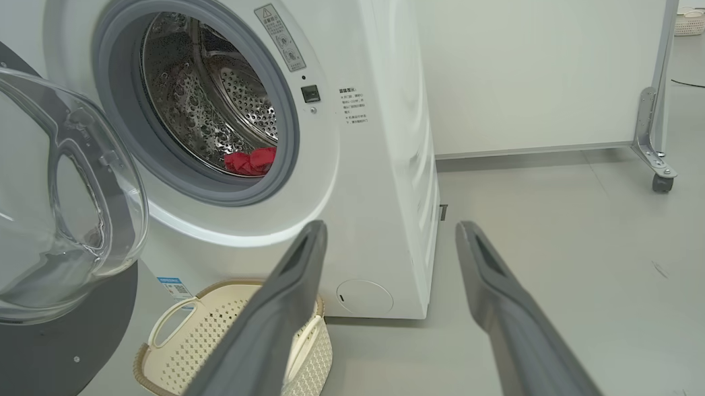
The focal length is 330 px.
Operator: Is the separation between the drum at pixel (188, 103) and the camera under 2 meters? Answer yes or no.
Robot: yes
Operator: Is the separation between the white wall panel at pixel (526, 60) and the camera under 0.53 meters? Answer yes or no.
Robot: no
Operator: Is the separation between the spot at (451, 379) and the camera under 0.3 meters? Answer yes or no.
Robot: no
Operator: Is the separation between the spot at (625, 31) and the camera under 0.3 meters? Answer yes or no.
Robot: no
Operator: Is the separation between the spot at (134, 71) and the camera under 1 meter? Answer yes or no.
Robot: yes
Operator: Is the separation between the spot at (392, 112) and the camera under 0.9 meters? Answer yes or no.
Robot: yes
